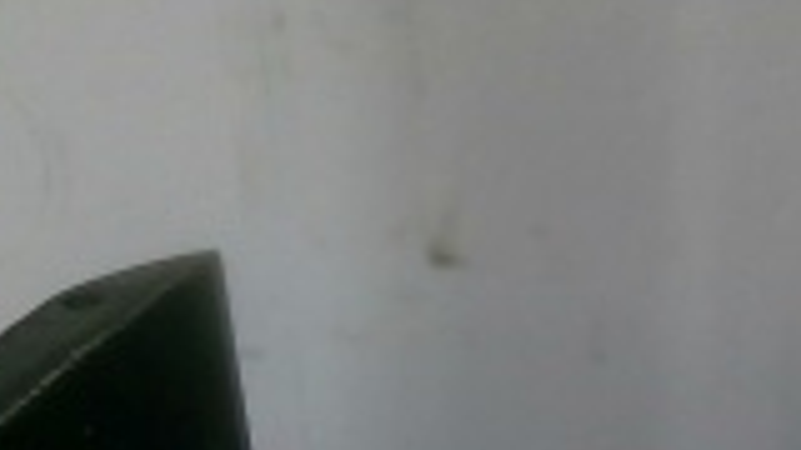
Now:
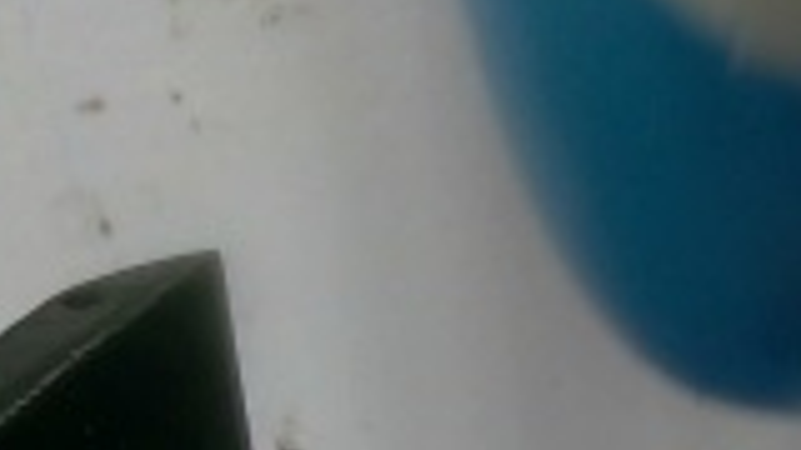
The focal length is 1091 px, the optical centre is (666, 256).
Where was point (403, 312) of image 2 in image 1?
[605, 99]
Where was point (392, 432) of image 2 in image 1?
[569, 245]
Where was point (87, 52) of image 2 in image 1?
out of view
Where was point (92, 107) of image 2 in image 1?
out of view
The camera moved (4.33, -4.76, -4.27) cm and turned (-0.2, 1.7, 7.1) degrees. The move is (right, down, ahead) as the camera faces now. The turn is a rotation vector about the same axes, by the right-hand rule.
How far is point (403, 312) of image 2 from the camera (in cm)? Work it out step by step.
Match in image 1: (605, 99)
Lens distortion: small
With the camera's turn undone = (605, 99) rotated by (0.2, -1.7, -7.1) degrees = (553, 106)
Disparity in y = 106 - 312 = -206 px
Pixels from centre = 106 - 256 = -150 px
Depth = (focal length · move down - pixels from centre · move ahead) / disparity = (1091 · (-4.76) - (-150) · (-4.27)) / (-206) = (-5193.16 - 640.5) / (-206) = -5833.66 / (-206) = 28.3 cm
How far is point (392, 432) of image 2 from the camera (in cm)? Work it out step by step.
Match in image 1: (569, 245)
Lens distortion: small
With the camera's turn undone = (569, 245) rotated by (0.2, -1.7, -7.1) degrees = (536, 255)
Disparity in y = 255 - 432 = -177 px
Pixels from centre = 255 - 256 = -1 px
Depth = (focal length · move down - pixels from centre · move ahead) / disparity = (1091 · (-4.76) - (-1) · (-4.27)) / (-177) = (-5193.16 - 4.27) / (-177) = -5197.43 / (-177) = 29.4 cm
